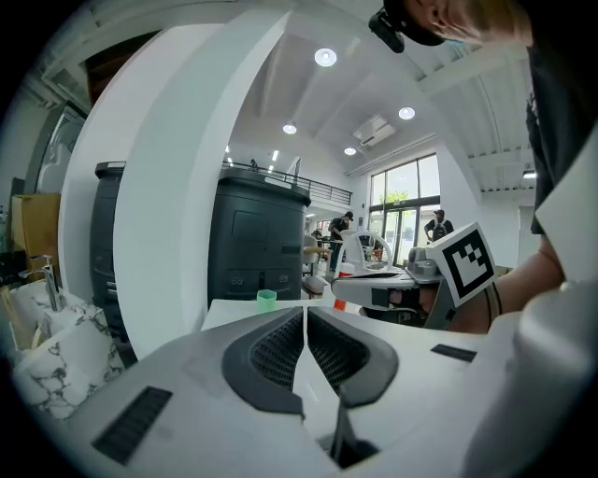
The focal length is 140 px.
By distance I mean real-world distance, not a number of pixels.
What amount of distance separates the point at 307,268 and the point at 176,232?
1.443 metres

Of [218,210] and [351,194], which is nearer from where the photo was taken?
[218,210]

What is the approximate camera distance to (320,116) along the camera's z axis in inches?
162.74

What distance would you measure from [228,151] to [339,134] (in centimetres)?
446.3

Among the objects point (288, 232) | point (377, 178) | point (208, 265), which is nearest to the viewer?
point (208, 265)

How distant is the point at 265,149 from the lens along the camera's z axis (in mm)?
4974

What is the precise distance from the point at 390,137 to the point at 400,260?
4.670m

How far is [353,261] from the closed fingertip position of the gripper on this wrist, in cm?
121.8

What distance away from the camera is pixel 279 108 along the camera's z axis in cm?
403.1

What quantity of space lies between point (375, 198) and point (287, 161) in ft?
13.876

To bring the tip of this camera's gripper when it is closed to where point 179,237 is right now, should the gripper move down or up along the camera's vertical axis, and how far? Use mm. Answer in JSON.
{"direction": "up", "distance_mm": 57}

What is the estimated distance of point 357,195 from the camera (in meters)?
6.498

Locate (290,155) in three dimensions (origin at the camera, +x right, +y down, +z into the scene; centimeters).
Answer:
(-47.3, -348.3, 534.0)

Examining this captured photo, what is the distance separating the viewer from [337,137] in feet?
16.444

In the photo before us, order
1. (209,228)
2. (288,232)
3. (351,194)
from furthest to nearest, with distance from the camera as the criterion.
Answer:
1. (351,194)
2. (288,232)
3. (209,228)

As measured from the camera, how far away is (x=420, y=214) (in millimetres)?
4009

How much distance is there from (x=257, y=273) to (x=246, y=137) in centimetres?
601.8

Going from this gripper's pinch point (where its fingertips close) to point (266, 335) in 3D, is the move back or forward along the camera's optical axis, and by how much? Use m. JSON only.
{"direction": "back", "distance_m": 0.047}

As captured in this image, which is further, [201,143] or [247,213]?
[247,213]

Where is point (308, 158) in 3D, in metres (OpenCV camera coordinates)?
(0.311, -3.488, 5.572)

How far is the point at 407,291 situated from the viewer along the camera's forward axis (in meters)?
0.116

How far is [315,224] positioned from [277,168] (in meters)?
3.013

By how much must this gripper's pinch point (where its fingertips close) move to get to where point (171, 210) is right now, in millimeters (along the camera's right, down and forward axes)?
(-292, -116, 131)

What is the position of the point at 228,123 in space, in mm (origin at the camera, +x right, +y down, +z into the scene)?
(-260, -412, 386)

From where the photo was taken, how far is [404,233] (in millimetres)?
4575

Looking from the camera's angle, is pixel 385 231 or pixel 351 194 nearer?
pixel 385 231

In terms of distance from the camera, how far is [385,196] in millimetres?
5378
